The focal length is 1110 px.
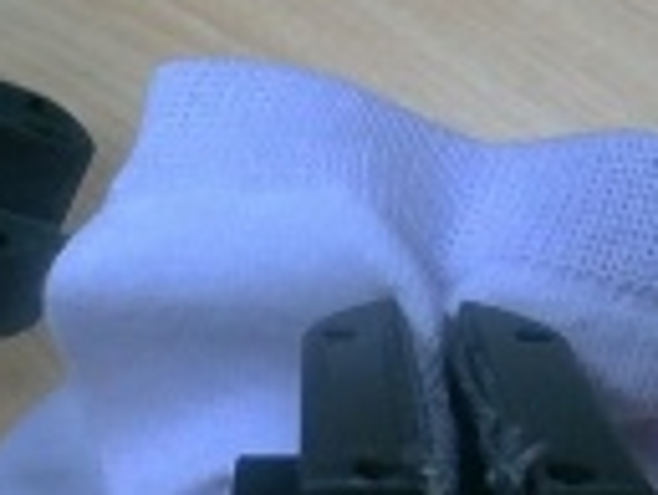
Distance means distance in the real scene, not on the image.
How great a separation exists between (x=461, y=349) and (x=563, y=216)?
0.85 inches

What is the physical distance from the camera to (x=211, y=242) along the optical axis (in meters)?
0.107

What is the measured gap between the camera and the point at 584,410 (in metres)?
0.084

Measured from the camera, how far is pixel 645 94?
0.221 metres

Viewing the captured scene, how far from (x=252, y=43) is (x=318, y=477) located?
192mm

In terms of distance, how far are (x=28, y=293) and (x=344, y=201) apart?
0.079 m

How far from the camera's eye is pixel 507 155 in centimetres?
12.1

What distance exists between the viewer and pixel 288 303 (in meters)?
0.106

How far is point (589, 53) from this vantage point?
0.755 feet

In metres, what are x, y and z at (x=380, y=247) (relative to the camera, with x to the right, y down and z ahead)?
(0.005, 0.000, 0.107)

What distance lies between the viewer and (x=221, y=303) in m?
0.107

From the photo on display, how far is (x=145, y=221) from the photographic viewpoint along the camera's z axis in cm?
11.0

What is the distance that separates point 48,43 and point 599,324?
7.86 inches

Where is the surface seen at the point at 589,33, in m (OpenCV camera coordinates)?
(0.053, -0.044, 0.233)

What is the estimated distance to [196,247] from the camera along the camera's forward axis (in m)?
0.107

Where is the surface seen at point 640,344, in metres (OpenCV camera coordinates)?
(0.030, 0.010, 0.107)
